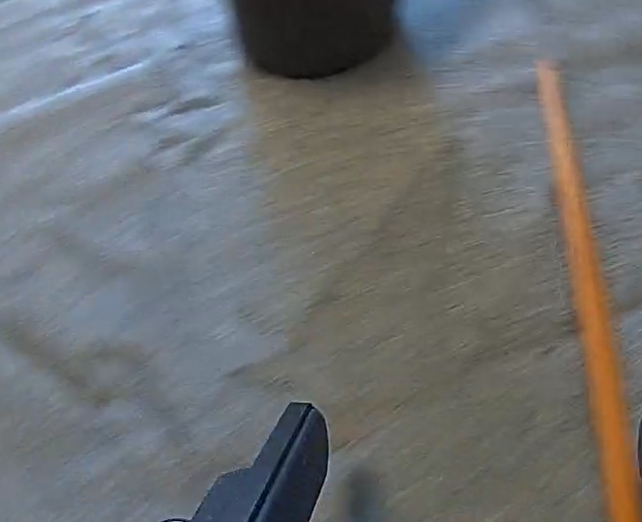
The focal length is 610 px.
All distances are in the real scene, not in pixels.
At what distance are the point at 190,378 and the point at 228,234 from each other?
5.1 cm

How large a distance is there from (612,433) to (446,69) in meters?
0.156

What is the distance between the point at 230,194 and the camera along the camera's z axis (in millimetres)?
209

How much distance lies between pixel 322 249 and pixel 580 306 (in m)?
0.080

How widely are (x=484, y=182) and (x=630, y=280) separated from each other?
0.191 feet

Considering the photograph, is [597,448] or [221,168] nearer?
[597,448]

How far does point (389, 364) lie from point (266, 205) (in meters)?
0.072

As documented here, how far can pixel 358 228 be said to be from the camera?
0.191 metres

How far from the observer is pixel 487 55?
0.762 feet

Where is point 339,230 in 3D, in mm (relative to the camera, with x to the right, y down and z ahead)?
(6, -9, 192)

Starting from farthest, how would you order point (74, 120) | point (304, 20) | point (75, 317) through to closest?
point (74, 120) > point (304, 20) > point (75, 317)

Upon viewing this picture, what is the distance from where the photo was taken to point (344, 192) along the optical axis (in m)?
0.201

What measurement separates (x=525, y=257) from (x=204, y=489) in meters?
0.114

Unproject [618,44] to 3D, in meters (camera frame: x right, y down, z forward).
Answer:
(0.125, -0.096, 0.227)

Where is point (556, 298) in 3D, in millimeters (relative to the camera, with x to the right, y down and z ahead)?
(67, 11, 164)

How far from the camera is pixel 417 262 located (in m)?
0.180

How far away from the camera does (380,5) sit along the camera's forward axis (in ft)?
0.731

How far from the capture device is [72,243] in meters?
0.210

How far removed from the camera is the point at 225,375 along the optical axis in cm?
17.0

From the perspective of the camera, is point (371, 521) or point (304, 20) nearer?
point (371, 521)

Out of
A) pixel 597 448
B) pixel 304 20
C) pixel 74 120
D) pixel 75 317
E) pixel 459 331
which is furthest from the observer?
pixel 74 120

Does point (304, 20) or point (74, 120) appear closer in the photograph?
point (304, 20)

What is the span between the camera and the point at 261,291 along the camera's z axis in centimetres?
18.4
